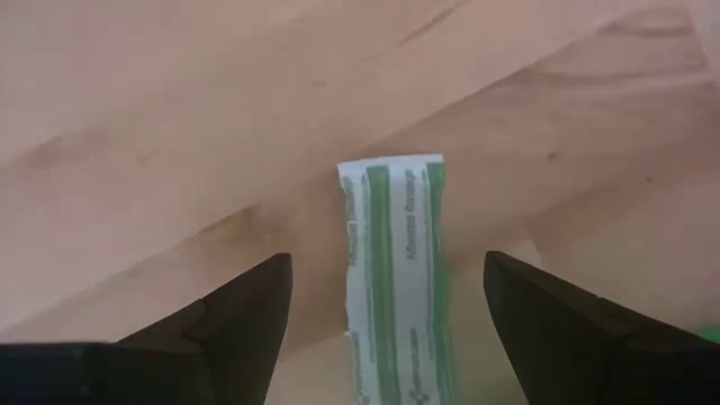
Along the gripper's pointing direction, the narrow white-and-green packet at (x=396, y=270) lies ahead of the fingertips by 1.0 centimeters.
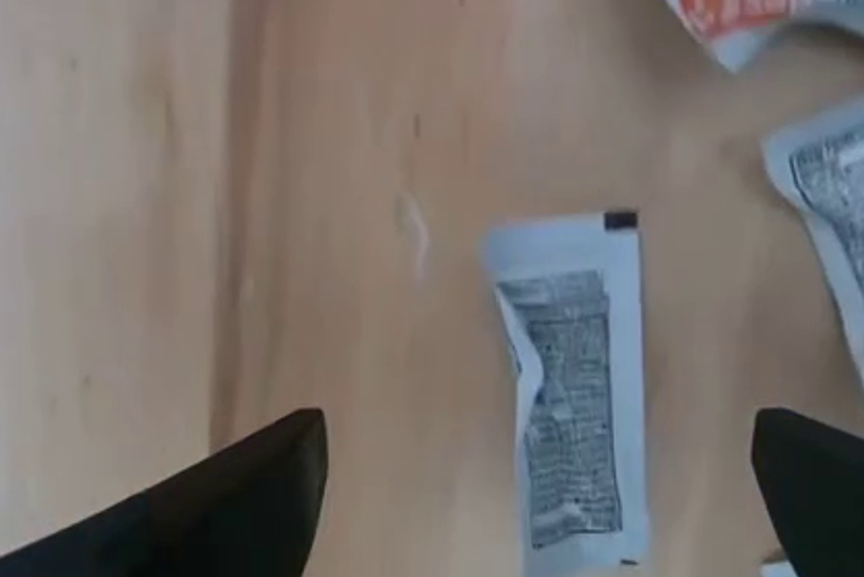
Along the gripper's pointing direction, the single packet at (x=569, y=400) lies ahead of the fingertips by 1.2 centimeters.
